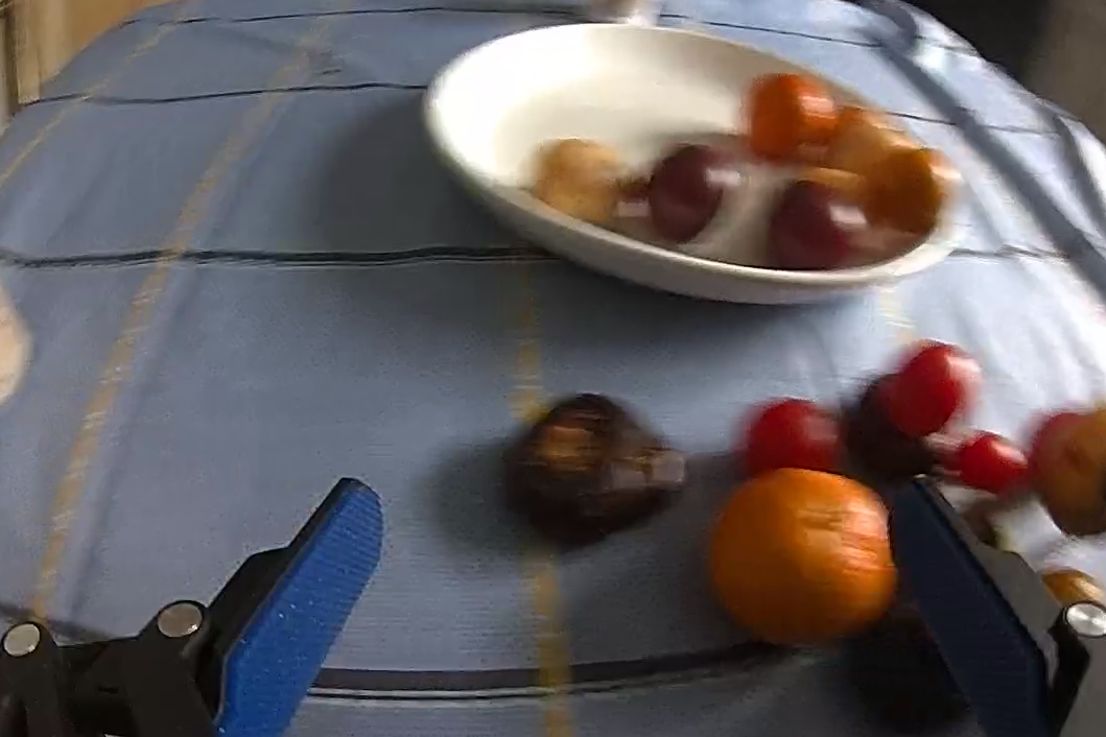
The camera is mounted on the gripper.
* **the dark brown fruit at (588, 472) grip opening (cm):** 3.9
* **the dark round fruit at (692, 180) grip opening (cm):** 2.9
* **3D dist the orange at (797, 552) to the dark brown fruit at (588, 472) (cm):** 5.9
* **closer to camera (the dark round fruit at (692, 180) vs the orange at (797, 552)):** orange
